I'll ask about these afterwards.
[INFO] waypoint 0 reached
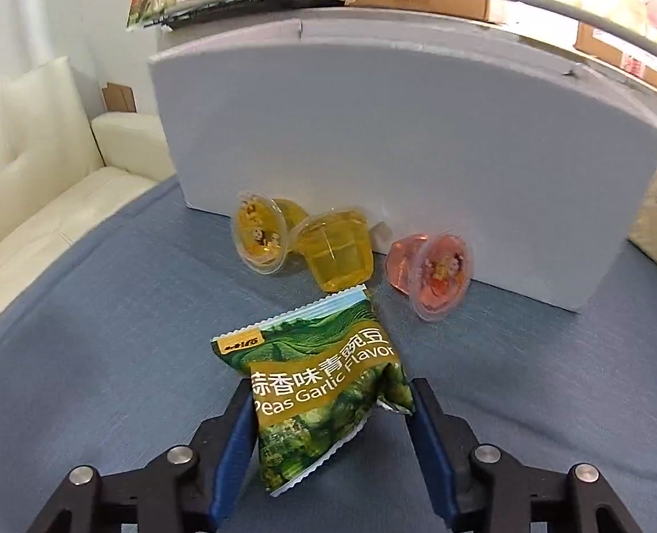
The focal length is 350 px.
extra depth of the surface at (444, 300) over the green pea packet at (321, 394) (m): 0.067
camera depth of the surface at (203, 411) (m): 0.140
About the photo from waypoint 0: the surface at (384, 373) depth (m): 0.110
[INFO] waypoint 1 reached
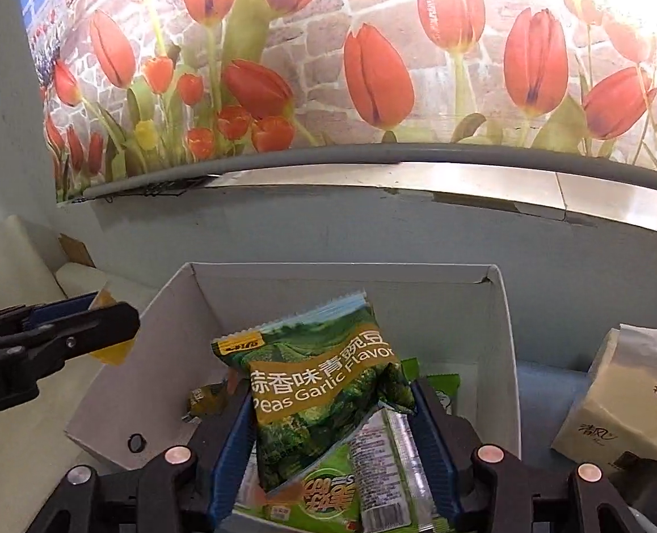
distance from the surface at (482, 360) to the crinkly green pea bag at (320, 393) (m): 0.225
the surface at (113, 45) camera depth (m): 0.348
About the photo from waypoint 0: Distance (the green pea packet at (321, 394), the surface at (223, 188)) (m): 0.169
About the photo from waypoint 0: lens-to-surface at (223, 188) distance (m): 0.226
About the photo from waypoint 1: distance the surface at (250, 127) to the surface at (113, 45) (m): 0.266
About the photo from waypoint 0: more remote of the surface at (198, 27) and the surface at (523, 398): surface at (198, 27)
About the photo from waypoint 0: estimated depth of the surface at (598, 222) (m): 0.132
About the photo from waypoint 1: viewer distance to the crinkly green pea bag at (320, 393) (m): 0.106
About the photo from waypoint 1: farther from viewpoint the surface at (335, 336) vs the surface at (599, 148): surface at (599, 148)
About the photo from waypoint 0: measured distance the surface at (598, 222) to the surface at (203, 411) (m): 0.207
